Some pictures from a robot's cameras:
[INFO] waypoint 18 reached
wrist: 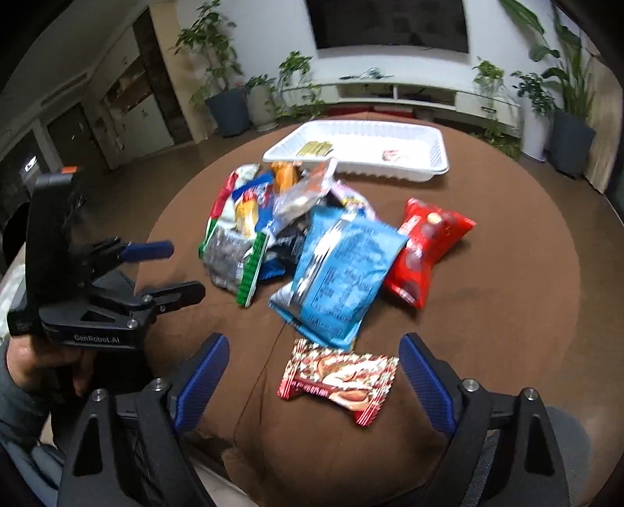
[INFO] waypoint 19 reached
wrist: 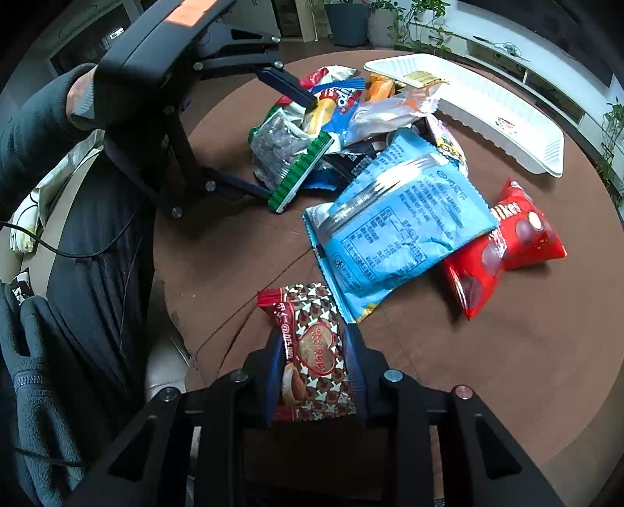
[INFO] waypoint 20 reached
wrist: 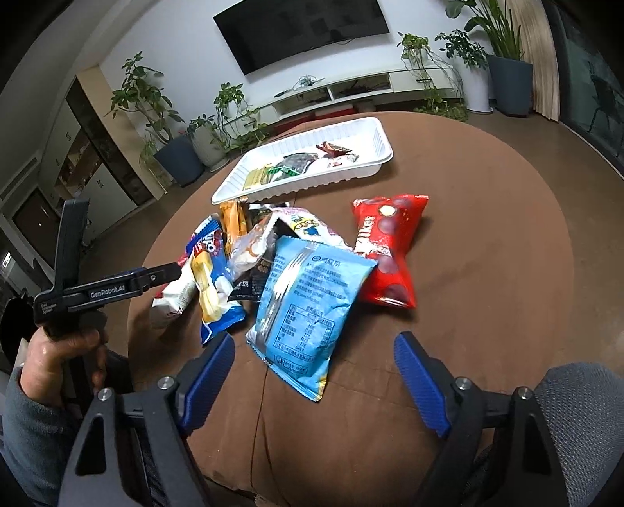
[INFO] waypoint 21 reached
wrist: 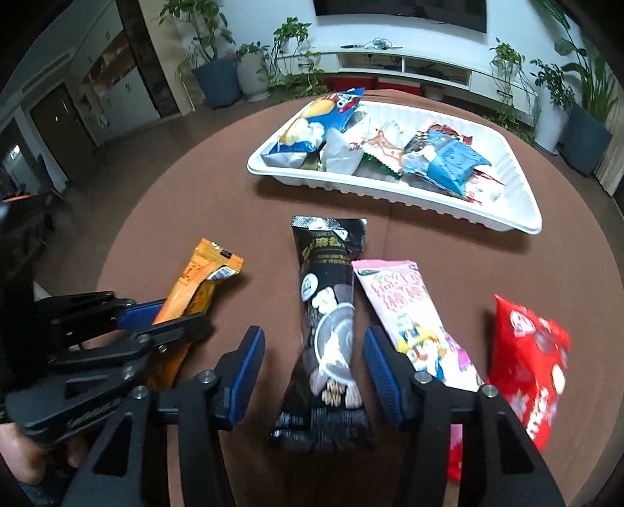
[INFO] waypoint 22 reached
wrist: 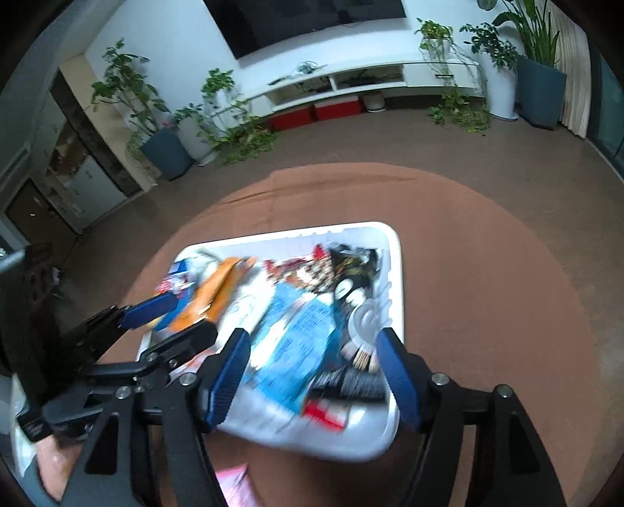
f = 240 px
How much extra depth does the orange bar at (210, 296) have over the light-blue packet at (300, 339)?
Close to 52 mm.

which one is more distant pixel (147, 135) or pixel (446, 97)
Pixel (147, 135), by depth.

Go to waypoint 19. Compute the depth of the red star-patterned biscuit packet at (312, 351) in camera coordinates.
Maybe 116 mm.

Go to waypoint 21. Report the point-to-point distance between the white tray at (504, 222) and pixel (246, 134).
I get 346 mm.

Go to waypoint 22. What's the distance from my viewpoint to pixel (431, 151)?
1145 mm or so.

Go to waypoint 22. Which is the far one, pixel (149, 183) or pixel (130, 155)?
Pixel (149, 183) is the more distant one.

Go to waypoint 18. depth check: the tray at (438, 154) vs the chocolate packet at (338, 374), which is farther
The tray is further away.

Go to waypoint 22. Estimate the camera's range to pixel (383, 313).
Roughly 174 mm.

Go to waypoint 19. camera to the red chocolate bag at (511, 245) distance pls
Roughly 109 mm.

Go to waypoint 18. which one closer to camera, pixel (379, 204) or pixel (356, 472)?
Pixel (356, 472), I think.

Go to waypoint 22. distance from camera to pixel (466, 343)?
Depth: 159 mm.

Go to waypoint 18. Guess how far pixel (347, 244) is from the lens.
Its depth is about 182 mm.

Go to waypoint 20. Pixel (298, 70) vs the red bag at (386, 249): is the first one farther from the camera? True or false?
true

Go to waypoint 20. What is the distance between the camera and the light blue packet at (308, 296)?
Somewhere near 161 mm.

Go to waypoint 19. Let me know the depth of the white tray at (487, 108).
Around 246 mm.

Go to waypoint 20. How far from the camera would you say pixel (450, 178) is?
Pixel (450, 178) sits about 259 mm away.

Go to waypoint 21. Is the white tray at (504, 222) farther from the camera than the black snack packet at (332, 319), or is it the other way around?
Farther: the white tray

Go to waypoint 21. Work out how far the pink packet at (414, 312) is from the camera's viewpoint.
The depth is 119 mm.

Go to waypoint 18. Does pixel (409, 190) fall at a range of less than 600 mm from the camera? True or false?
true

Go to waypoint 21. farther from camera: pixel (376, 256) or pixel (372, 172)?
Pixel (372, 172) lies farther out.

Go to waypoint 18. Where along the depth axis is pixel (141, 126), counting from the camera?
I'd estimate 2724 mm.

